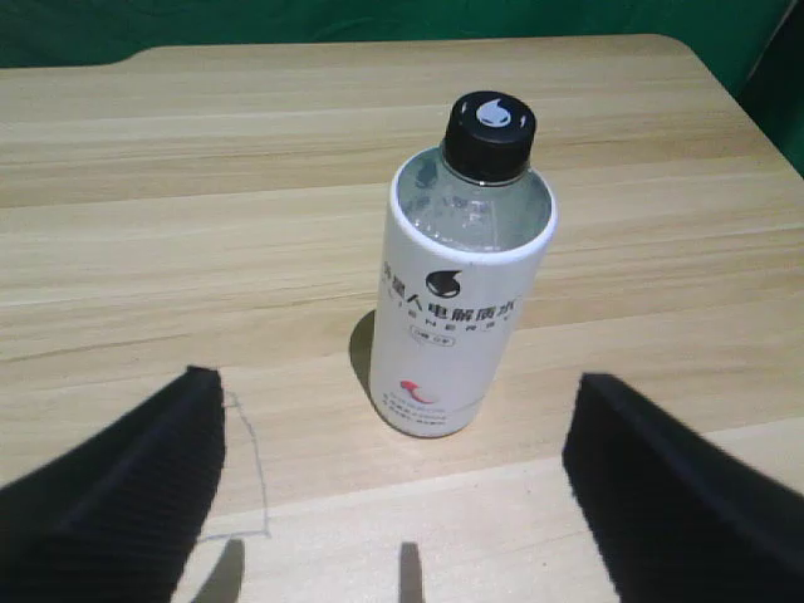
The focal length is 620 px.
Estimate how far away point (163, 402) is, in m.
0.10
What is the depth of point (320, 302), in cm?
38.4
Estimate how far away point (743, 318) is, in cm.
40.6
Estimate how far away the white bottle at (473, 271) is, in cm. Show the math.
Actual size ~ 6.0 cm
Edges: (385, 234), (526, 293)
Size in pixels = sqrt((526 - 385)**2 + (293 - 234)**2) = 153 px
Depth = focal length * actual size / size in pixels = 620 * 6.0 / 153 = 24.3 cm
